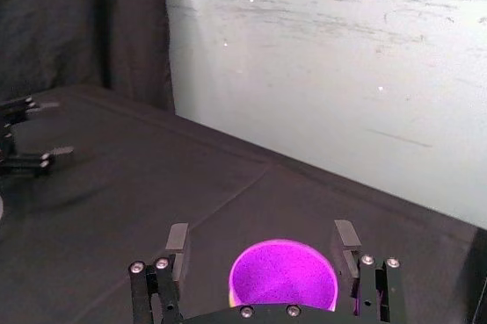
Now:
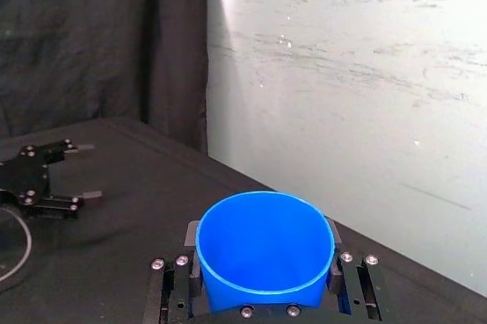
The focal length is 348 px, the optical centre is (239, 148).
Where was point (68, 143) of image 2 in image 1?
[29, 102]
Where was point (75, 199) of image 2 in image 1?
[45, 156]
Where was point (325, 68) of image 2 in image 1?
[289, 20]
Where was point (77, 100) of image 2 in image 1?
[32, 68]
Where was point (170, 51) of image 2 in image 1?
[127, 12]
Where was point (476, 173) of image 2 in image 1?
[435, 112]
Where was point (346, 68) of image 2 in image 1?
[310, 18]
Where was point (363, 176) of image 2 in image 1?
[331, 126]
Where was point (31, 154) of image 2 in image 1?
out of view
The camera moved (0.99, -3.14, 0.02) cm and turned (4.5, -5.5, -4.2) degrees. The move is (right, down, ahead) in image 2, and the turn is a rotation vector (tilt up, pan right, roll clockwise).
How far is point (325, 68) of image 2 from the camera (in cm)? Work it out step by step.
In image 1: (289, 20)
Lens distortion: small
Corrected for the turn = (289, 20) rotated by (-4.5, 5.5, 4.2) degrees = (330, 53)
Shift in y = 53 - 68 = -15 px
Pixels from centre = 53 - 148 = -95 px
Depth = (focal length × move down - pixels from centre × move ahead) / shift = (348 × (-3.14) - (-95) × 0.02) / (-15) = (-1092.72 - (-1.9)) / (-15) = -1090.82 / (-15) = 72.7 cm
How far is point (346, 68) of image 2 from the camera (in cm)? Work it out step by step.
In image 1: (310, 18)
Lens distortion: small
Corrected for the turn = (310, 18) rotated by (-4.5, 5.5, 4.2) degrees = (352, 52)
Shift in y = 52 - 68 = -16 px
Pixels from centre = 52 - 148 = -96 px
Depth = (focal length × move down - pixels from centre × move ahead) / shift = (348 × (-3.14) - (-96) × 0.02) / (-16) = (-1092.72 - (-1.92)) / (-16) = -1090.8 / (-16) = 68.2 cm
